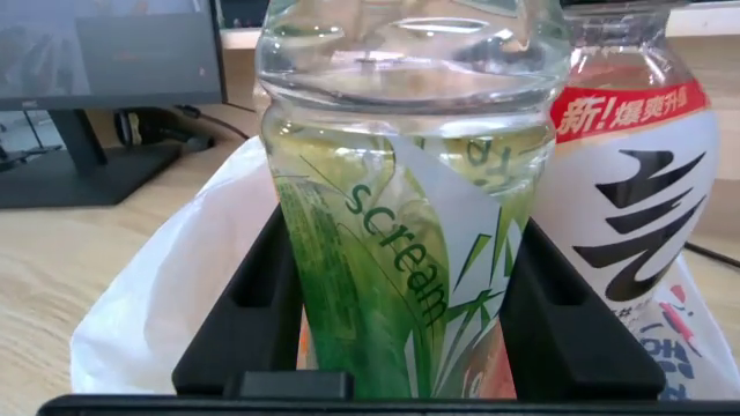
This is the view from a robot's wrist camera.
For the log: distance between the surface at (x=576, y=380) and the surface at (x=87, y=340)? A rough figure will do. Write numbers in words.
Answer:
Seven inches.
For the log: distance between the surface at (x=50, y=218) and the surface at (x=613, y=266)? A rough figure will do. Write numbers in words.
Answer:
Twenty-two inches.
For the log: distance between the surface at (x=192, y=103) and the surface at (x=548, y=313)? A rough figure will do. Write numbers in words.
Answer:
Nineteen inches.
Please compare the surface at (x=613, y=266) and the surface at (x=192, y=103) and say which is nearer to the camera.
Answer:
The surface at (x=613, y=266).
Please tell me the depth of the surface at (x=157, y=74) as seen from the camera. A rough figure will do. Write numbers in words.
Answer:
Eighteen inches.
